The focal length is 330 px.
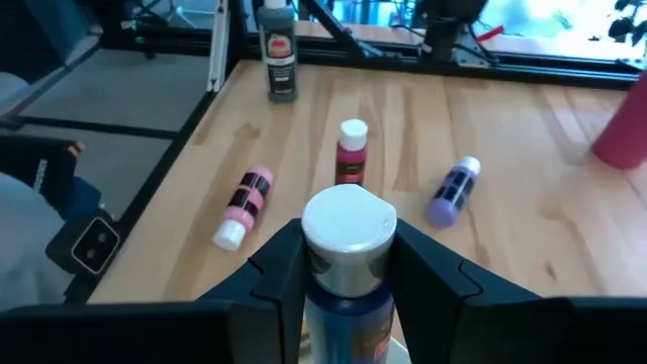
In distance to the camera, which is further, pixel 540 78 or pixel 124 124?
pixel 124 124

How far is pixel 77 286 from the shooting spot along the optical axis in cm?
31.3

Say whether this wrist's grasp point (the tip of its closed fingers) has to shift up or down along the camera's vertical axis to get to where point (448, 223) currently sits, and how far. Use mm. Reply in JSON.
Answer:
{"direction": "down", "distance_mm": 30}

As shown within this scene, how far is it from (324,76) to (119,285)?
0.435 meters

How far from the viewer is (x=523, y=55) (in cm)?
59.7

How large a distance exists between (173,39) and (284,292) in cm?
70.7

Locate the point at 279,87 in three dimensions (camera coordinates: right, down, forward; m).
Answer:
(-0.064, -0.138, 0.498)

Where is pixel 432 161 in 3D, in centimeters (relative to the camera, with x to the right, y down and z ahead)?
(14.6, -2.3, 43.6)

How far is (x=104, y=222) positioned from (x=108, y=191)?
1377 mm

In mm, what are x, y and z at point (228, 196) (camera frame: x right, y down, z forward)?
(-111, 21, 394)

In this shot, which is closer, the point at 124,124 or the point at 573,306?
the point at 573,306

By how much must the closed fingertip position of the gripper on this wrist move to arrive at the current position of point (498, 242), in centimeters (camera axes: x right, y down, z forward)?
(18.1, 5.0, 24.5)

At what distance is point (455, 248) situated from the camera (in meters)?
0.349

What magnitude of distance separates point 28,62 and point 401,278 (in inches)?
110.33

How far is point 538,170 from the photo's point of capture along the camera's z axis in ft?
1.398

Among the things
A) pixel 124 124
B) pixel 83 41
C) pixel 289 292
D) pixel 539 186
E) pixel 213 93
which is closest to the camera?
pixel 289 292

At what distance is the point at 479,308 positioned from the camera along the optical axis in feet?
0.179

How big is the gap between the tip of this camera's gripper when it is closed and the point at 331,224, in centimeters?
1.9

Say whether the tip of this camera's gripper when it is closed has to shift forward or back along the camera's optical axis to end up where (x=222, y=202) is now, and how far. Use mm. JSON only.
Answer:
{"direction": "forward", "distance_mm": 279}

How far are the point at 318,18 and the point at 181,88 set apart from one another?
69.91 inches

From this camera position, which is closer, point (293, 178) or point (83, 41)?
point (293, 178)

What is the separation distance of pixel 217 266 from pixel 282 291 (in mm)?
296

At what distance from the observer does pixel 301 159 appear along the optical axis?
43.8 centimetres

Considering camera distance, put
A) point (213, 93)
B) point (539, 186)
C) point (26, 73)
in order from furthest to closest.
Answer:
1. point (26, 73)
2. point (213, 93)
3. point (539, 186)

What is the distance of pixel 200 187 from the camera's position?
404 mm

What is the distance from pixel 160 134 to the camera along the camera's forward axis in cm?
174.8

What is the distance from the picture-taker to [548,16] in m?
2.649
